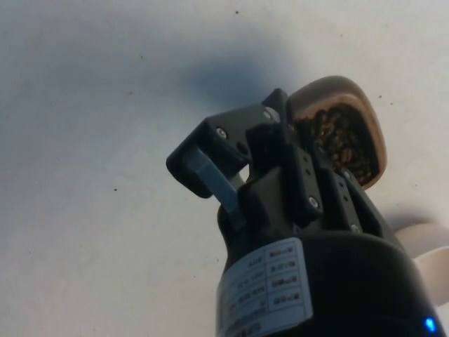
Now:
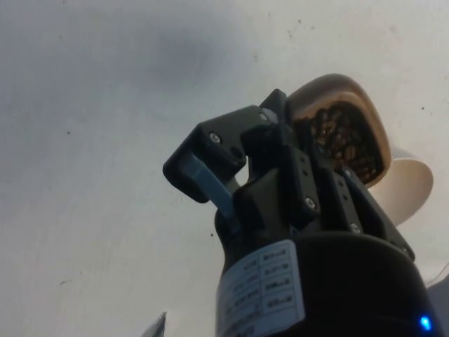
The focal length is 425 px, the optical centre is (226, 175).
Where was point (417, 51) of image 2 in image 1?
out of view
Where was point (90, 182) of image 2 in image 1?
[126, 240]
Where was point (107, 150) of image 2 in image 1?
[152, 209]
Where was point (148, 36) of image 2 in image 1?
[222, 101]
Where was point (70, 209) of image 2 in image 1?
[99, 266]
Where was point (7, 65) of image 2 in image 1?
[66, 117]
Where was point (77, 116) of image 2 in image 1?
[129, 174]
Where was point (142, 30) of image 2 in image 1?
[217, 94]
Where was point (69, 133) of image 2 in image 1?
[116, 189]
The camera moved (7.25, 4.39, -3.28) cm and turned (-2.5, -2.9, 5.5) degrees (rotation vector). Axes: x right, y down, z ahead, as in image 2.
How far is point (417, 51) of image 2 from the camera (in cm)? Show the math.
Same point in image 1: out of view, so can't triangulate
Depth ~ 42.3 cm
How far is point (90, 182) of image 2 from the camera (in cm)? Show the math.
Same point in image 1: (126, 240)
Lens distortion: small
Without the rotation = (126, 240) rotated by (2.5, 2.9, -5.5) degrees = (155, 229)
Parallax in x = 155 - 90 = 65 px
Pixels from centre = 155 - 226 = -71 px
Depth = (focal length * move right - pixels from centre * move ahead) / parallax = (425 * 7.25 - (-71) * (-3.28)) / 65 = (3081.25 - 232.88) / 65 = 2848.37 / 65 = 43.8 cm
